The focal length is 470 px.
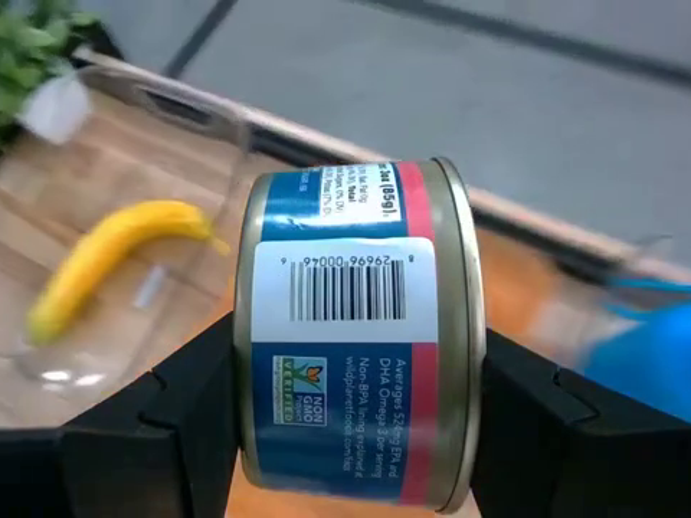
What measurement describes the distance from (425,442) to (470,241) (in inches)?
1.46

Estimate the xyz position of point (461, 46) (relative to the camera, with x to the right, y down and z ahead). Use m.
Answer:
(0.328, -0.608, 1.362)

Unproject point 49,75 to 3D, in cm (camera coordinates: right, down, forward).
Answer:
(-25.0, -15.6, 37.2)

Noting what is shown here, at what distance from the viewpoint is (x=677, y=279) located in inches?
14.28

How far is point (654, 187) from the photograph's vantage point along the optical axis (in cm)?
118.1

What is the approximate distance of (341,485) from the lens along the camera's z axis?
9.2 centimetres

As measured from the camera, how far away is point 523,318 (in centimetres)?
36.2

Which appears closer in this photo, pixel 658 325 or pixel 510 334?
pixel 658 325

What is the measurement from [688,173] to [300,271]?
1.396 meters

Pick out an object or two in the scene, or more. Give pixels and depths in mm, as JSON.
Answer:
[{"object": "tin can", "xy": [351, 338], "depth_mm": 82}]

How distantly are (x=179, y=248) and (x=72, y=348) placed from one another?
0.401 ft

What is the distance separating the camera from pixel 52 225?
418 millimetres

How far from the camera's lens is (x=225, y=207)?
0.413 metres

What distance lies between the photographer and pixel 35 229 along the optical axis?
0.418 meters

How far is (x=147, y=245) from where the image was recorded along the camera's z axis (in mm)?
404

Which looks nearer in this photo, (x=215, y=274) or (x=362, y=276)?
(x=362, y=276)

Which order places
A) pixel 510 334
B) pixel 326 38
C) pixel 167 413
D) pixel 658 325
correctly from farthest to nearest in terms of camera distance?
pixel 326 38 > pixel 510 334 > pixel 658 325 > pixel 167 413

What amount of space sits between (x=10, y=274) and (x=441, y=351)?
0.456 metres
